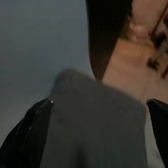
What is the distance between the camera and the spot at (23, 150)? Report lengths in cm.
Around 6.8 centimeters.
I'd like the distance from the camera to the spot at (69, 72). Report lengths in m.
Depth: 0.368 meters.
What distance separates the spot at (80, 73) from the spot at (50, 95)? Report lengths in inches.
Estimated: 3.9 inches.
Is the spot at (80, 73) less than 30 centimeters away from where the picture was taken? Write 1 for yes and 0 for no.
0
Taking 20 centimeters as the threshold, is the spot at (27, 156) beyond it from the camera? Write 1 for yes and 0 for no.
0
